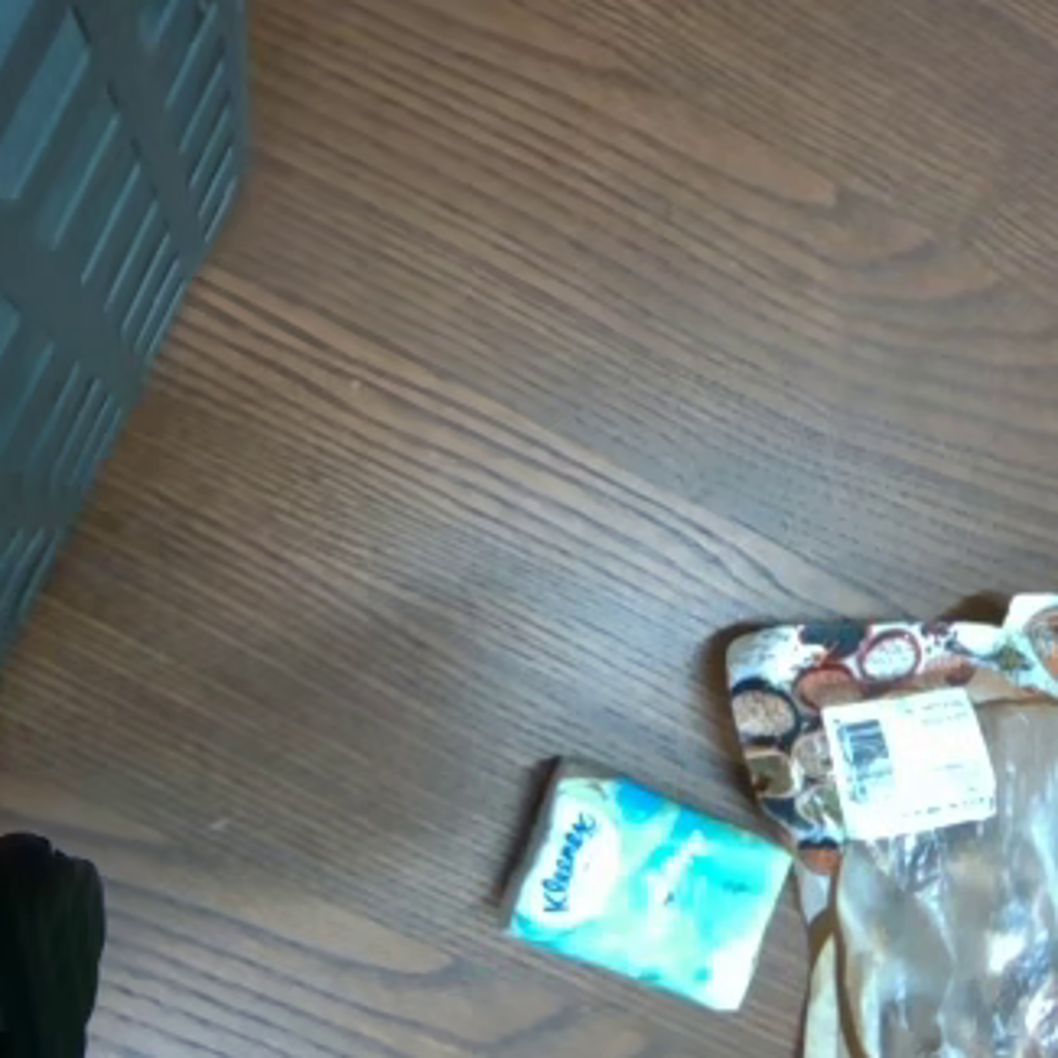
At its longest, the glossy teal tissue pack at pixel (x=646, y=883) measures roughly 3 in.
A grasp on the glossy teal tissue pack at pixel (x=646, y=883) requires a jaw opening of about 2 in.
